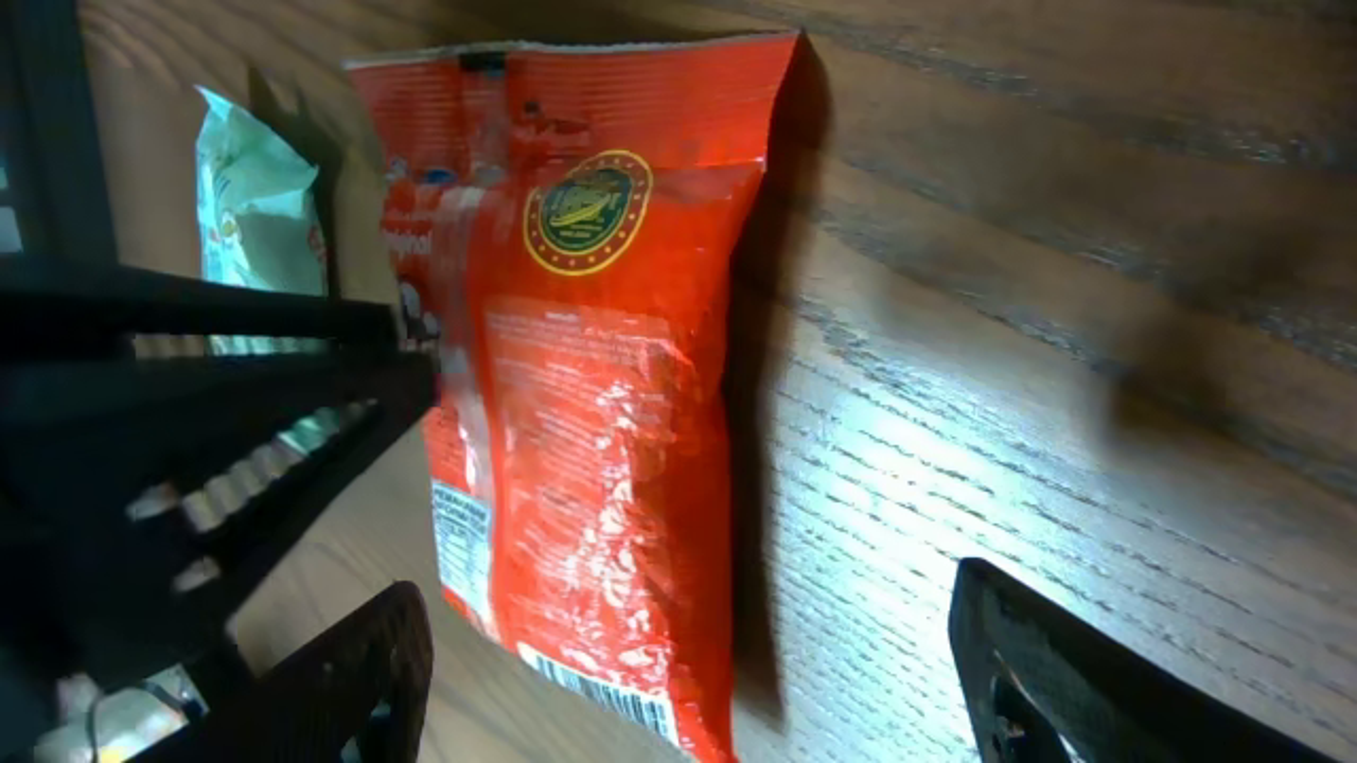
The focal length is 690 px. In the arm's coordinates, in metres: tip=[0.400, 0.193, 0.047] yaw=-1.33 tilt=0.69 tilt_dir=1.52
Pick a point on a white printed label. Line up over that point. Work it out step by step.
White printed label: at (647, 708)
Where the gripper would land: (853, 495)
Gap right in the image: about -0.033 m
Gap up in the image: about -0.052 m
Image right, in the arm's axes = (cos(yaw), sin(yaw)) = (cos(-1.33), sin(-1.33)) = (0.238, -0.971)
Image up, in the arm's axes = (-sin(yaw), cos(yaw)) = (0.971, 0.238)
Move = gap right * image right + gap up * image up = -0.033 * (0.238, -0.971) + (-0.052) * (0.971, 0.238) = (-0.058, 0.020) m
Target = tip + move = (0.400, 0.193) + (-0.058, 0.020) = (0.342, 0.213) m
Distance to move = sqrt((-0.058)^2 + 0.020^2) = 0.061 m
Already lined up (within 0.02 m)? 0.061 >= 0.02, so no
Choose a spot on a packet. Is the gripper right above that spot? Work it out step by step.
Packet: at (577, 151)
Where the gripper would land: (853, 495)
Gap right in the image: about -0.058 m
Gap up in the image: about 0.068 m
Image right, in the arm's axes = (cos(yaw), sin(yaw)) = (cos(-1.33), sin(-1.33)) = (0.238, -0.971)
Image up, in the arm's axes = (-sin(yaw), cos(yaw)) = (0.971, 0.238)
Move = gap right * image right + gap up * image up = -0.058 * (0.238, -0.971) + 0.068 * (0.971, 0.238) = (0.052, 0.073) m
Target = tip + move = (0.400, 0.193) + (0.052, 0.073) = (0.452, 0.266) m
Distance to move = sqrt(0.052^2 + 0.073^2) = 0.090 m
Lined up (within 0.02 m)? 0.090 >= 0.02, so no
